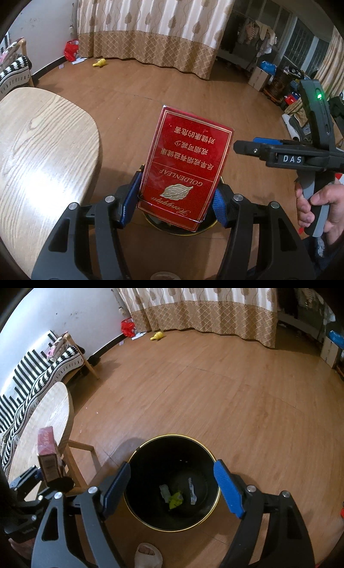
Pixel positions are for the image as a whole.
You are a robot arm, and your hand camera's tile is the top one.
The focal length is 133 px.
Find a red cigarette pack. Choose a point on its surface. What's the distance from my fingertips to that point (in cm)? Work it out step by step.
Where the fingertips would meet: pixel (172, 173), depth ≈ 13.1 cm
Red cigarette pack: pixel (187, 170), depth ≈ 9.2 cm
Forward = object depth − fingertip depth = 9.2 − 13.1 = -3.9 cm
Right of the fingertips ≈ 1.0 cm
Down from the fingertips ≈ -1.3 cm
Distance = √(forward² + right² + down²) = √((-3.9)² + 1.0² + (-1.3)²) = 4.2 cm
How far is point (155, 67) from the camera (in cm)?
137.0
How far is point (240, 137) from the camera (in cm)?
91.5
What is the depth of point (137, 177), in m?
0.097
